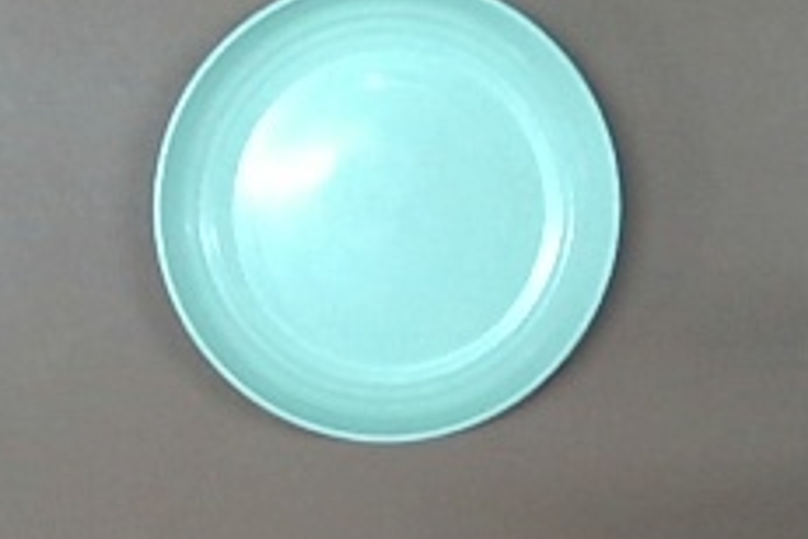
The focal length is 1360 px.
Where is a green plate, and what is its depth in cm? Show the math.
Position in the image: (386, 211)
Edge pixels: (152, 208), (620, 208)
Size in pixels = 620 - 152 = 468 px
Real size ≈ 20.1 cm
Depth = focal length * real size / size in pixels = 1360 * 20.1 / 468 = 58.4 cm
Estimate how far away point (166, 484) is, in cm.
62.5
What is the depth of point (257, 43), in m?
0.581
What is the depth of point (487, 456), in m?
0.615
